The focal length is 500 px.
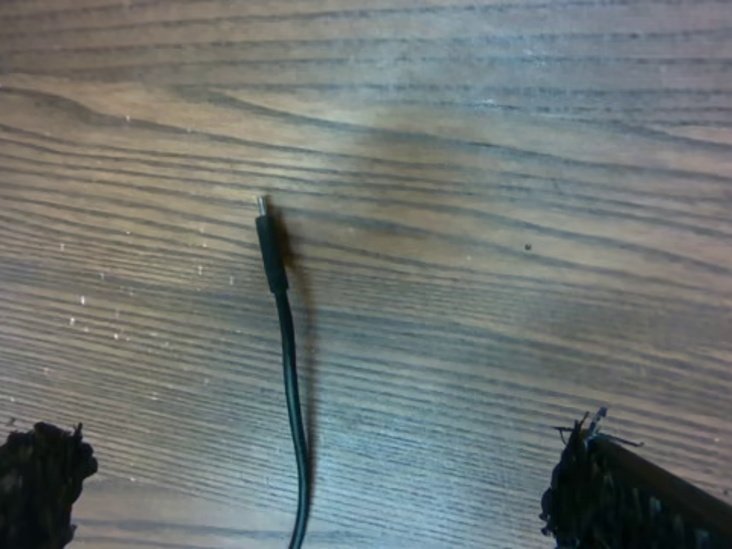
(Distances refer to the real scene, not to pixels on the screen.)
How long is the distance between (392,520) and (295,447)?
4.8cm

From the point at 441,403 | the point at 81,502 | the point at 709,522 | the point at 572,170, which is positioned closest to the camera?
the point at 709,522

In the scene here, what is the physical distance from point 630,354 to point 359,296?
93 millimetres

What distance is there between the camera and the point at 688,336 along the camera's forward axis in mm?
170

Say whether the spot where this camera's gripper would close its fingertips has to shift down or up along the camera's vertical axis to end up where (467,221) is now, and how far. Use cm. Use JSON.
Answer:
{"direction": "up", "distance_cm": 5.2}

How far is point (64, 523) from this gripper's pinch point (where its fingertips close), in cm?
4.9

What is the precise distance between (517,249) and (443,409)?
0.208ft

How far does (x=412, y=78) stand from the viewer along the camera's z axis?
0.162m

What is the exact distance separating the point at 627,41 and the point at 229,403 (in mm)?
183

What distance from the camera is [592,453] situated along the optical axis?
88 mm

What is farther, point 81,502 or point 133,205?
point 81,502

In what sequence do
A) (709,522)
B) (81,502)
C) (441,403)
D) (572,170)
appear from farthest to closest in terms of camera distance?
(81,502) → (441,403) → (572,170) → (709,522)

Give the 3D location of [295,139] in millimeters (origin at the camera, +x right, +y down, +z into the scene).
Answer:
(-25, -47, 169)

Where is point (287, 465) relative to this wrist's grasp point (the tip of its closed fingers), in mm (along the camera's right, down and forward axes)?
(-23, 42, 101)

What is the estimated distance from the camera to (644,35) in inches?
6.02

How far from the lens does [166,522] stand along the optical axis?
0.209 meters

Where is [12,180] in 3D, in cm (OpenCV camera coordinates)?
(-13.9, -3.7, 18.3)

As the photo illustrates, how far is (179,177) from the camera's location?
17.6cm

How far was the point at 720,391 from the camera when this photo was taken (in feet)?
0.565

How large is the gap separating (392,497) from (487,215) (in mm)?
113

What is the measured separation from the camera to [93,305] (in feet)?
0.625

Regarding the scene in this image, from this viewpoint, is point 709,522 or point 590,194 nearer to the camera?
point 709,522

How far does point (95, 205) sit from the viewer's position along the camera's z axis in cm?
18.1

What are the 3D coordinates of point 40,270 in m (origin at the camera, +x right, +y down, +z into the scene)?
(-0.133, -0.002, 0.190)

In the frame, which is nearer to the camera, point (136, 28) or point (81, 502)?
point (136, 28)

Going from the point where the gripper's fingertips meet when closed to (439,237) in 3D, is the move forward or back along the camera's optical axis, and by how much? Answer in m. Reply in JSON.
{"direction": "forward", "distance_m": 0.077}

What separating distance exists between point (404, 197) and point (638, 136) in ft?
0.240
